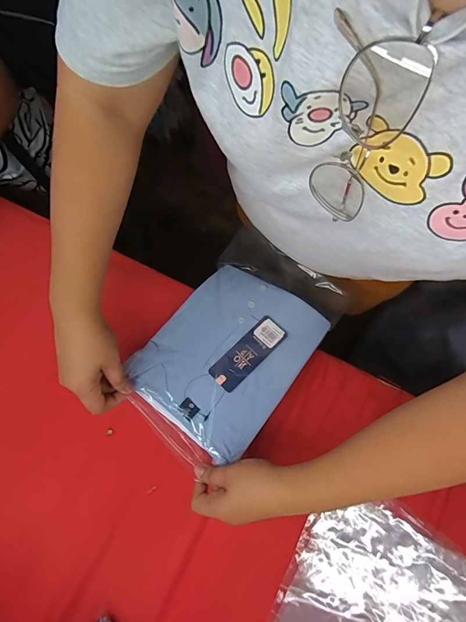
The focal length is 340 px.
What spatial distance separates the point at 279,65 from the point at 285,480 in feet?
1.192

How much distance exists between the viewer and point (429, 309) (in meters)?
1.114

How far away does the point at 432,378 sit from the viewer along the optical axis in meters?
0.905

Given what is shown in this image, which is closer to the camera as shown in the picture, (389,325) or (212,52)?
(212,52)

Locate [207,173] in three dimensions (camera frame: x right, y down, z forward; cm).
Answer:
(-10.2, -54.3, 133.8)

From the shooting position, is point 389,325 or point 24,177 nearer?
point 24,177

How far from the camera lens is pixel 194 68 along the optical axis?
249mm

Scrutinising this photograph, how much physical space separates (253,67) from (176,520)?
0.538 metres

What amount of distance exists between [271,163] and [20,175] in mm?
675

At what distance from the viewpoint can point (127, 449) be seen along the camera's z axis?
51.1cm

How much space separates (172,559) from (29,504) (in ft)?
0.746

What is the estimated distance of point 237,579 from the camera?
1.550 ft

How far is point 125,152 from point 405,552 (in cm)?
62.6

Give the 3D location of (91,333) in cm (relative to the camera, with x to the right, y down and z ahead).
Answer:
(-16.8, 2.7, 40.3)

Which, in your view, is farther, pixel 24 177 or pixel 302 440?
pixel 24 177

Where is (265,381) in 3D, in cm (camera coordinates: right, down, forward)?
(4.6, 9.8, 47.4)

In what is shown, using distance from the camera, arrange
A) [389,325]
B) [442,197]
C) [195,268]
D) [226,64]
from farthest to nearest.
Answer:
[195,268], [389,325], [226,64], [442,197]

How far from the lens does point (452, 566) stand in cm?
46.3

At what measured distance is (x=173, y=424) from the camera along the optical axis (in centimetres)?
46.2

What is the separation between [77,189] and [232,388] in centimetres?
30.5

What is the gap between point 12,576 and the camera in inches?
18.72

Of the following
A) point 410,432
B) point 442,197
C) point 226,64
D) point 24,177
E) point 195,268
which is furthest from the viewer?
point 195,268

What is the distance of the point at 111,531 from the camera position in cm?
48.2
